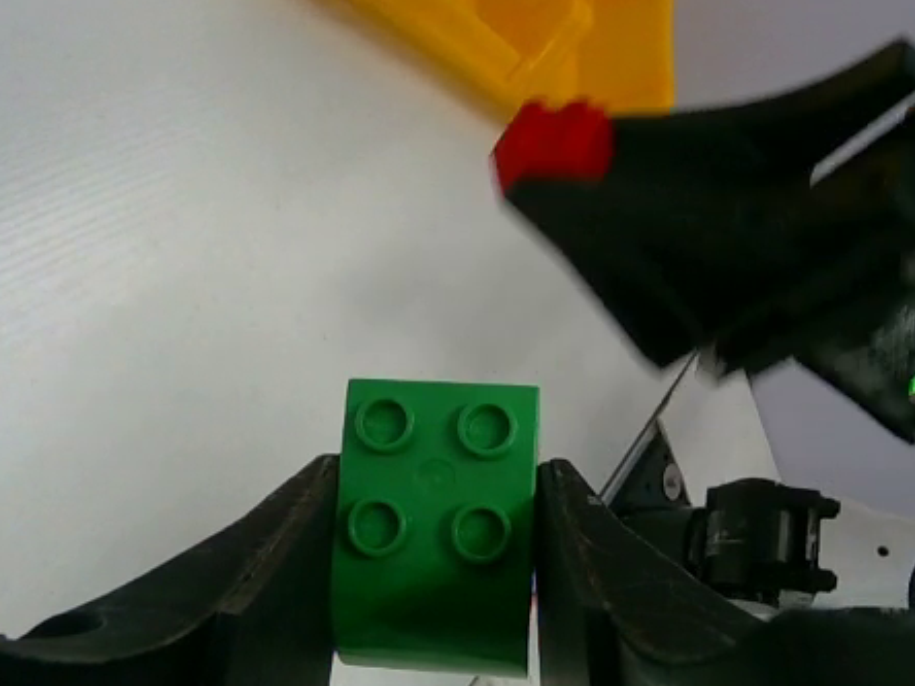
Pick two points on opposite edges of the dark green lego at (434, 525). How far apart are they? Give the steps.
Physical size ≈ 4.5 cm
Endpoints: (426, 667), (443, 383)
Size in the image = √((443 - 426)² + (667 - 383)²) = 285 px
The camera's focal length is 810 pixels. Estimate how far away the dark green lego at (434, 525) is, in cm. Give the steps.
Depth = focal length · physical size / size in the image = 810 · 4.5 / 285 = 12.8 cm
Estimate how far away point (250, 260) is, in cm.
37.9
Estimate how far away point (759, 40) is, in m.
0.648
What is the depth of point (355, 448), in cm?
13.2
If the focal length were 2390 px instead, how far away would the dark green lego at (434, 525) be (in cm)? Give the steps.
Depth = focal length · physical size / size in the image = 2390 · 4.5 / 285 = 37.7 cm
